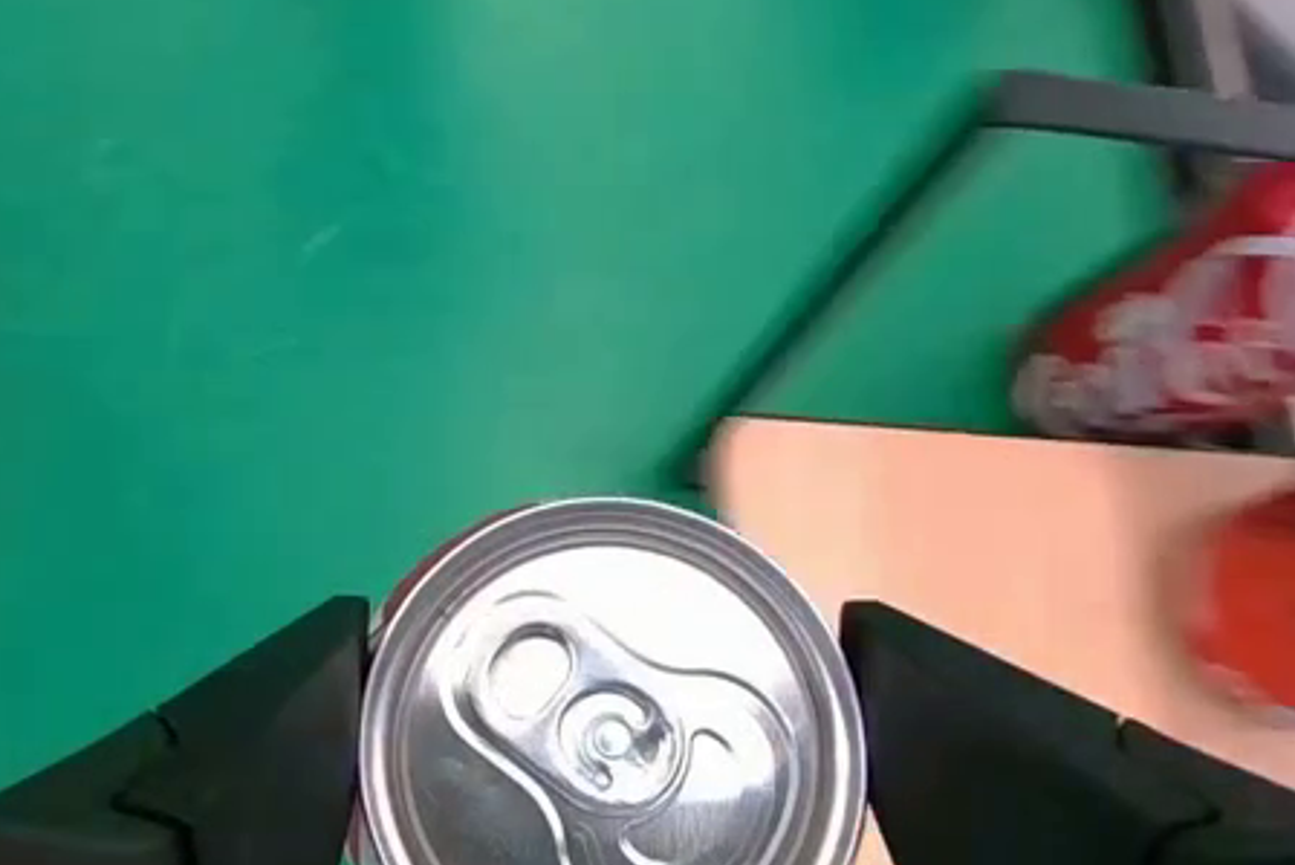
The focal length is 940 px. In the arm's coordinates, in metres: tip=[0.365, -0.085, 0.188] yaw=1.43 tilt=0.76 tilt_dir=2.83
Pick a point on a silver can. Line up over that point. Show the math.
Silver can: pixel (614, 768)
Going straight down, the gripper lands at: (611, 639)
Offset right in the image ≈ -0.003 m
Offset up in the image ≈ -0.016 m
Image right, in the arm's axes = (cos(yaw), sin(yaw)) = (cos(1.43), sin(1.43)) = (0.140, 0.990)
Image up, in the arm's axes = (-sin(yaw), cos(yaw)) = (-0.990, 0.140)
Move = offset right × image right + offset up × image up = -0.003 × (0.140, 0.990) + (-0.016) × (-0.990, 0.140) = (0.015, -0.005) m
Goal = tip + move = (0.365, -0.085) + (0.015, -0.005) = (0.380, -0.090) m
Distance to move = √(0.015² + (-0.005)²) = 0.016 m
Lined up before moving (within 0.02 m)? 0.016 < 0.02, so yes
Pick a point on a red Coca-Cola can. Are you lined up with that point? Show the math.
Red Coca-Cola can: pixel (1281, 296)
Going straight down, the gripper lands at: (611, 639)
Offset right in the image ≈ 0.199 m
Offset up in the image ≈ 0.112 m
Image right, in the arm's axes = (cos(yaw), sin(yaw)) = (cos(1.43), sin(1.43)) = (0.140, 0.990)
Image up, in the arm's axes = (-sin(yaw), cos(yaw)) = (-0.990, 0.140)
Move = offset right × image right + offset up × image up = 0.199 × (0.140, 0.990) + 0.112 × (-0.990, 0.140) = (-0.083, 0.213) m
Goal = tip + move = (0.365, -0.085) + (-0.083, 0.213) = (0.282, 0.128) m
Distance to move = √((-0.083)² + 0.213²) = 0.229 m
Lined up (within 0.02 m)? 0.229 ≥ 0.02, so no
